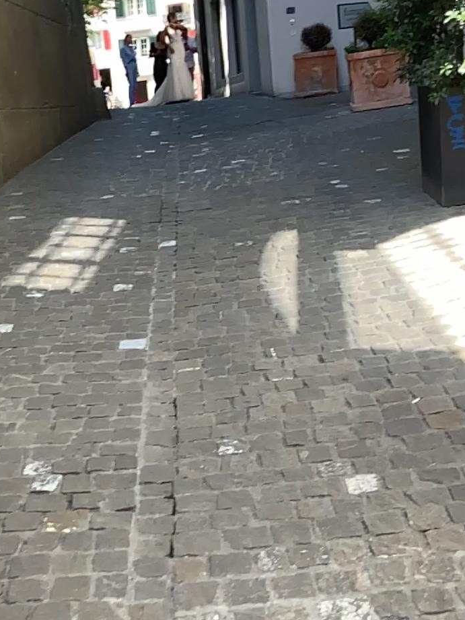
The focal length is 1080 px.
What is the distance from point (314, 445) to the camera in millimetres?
3129

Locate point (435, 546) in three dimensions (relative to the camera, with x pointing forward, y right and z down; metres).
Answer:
(2.53, 0.47, 0.55)

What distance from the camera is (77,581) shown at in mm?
2529

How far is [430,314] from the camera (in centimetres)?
402

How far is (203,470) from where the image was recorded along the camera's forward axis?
3.05m

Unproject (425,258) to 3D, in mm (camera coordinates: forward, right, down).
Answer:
(4679, 817, -216)

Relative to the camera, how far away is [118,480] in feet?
9.94

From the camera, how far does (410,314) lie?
4.06m

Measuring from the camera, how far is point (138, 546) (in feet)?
8.77

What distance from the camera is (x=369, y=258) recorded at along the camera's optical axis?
15.8ft

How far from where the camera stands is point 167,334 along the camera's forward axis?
420 cm
